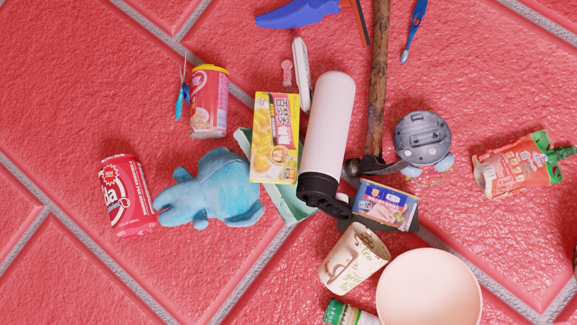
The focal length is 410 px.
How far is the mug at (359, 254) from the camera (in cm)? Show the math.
Edge pixels: (325, 286), (376, 235)
Real span across the line of sight ≈ 11.2 cm
Apparent span = √((376 − 325)² + (286 − 235)²) = 72 px
Depth = focal length × real span ÷ apparent span = 410 × 11.2 ÷ 72 = 63.8 cm
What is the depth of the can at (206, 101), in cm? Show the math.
Edge pixels: (210, 64), (207, 138)
Real span across the line of sight ≈ 13.4 cm
Apparent span = √((210 − 207)² + (138 − 64)²) = 74 px
Depth = focal length × real span ÷ apparent span = 410 × 13.4 ÷ 74 = 74.2 cm
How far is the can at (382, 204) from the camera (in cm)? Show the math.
Edge pixels: (356, 194), (413, 215)
Real span across the line of sight ≈ 9.7 cm
Apparent span = √((413 − 356)² + (215 − 194)²) = 61 px
Depth = focal length × real span ÷ apparent span = 410 × 9.7 ÷ 61 = 65.2 cm
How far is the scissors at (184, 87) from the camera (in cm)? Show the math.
Edge pixels: (185, 52), (178, 119)
Real span across the line of sight ≈ 12.2 cm
Apparent span = √((185 − 178)² + (119 − 52)²) = 67 px
Depth = focal length × real span ÷ apparent span = 410 × 12.2 ÷ 67 = 74.7 cm
